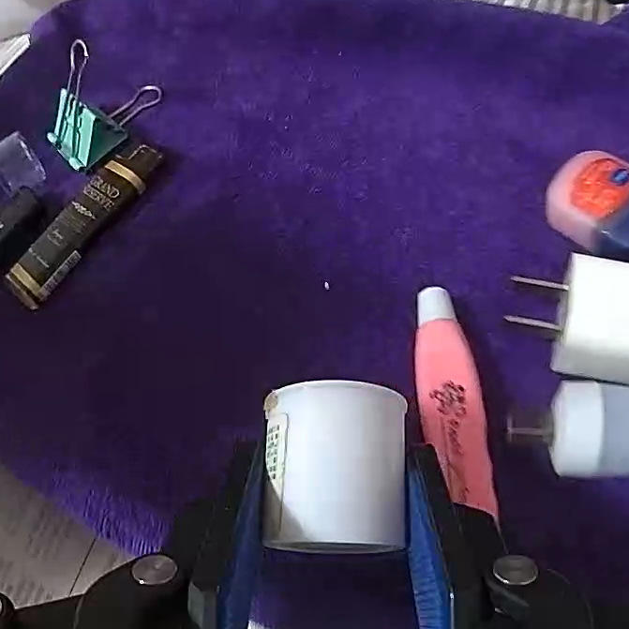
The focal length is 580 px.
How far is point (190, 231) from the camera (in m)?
0.198
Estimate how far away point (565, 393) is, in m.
0.128
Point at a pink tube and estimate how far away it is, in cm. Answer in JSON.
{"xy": [450, 397], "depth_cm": 14.0}
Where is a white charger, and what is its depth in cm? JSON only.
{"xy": [616, 313], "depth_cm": 12.9}
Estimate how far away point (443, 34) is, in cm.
19.9
